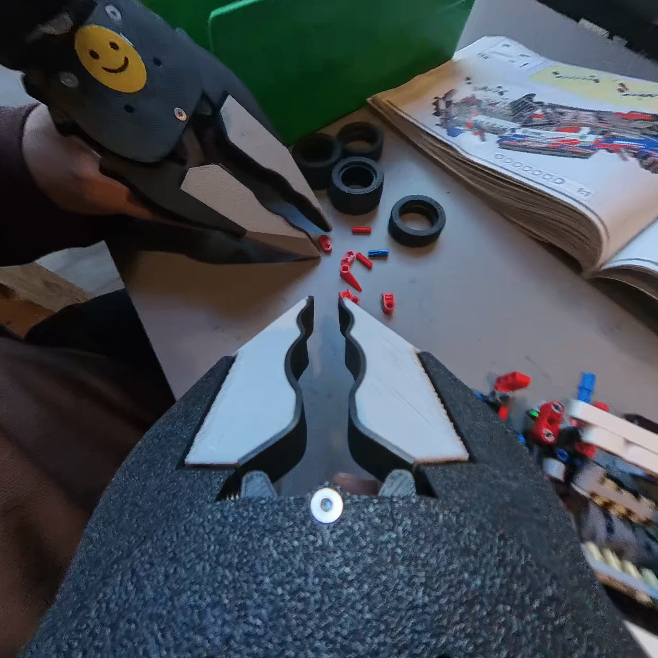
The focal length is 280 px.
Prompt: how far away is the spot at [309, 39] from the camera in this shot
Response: I'd estimate 0.198 metres.

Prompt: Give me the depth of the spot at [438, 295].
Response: Looks like 0.206 metres.

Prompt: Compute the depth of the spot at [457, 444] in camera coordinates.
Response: 0.067 metres.

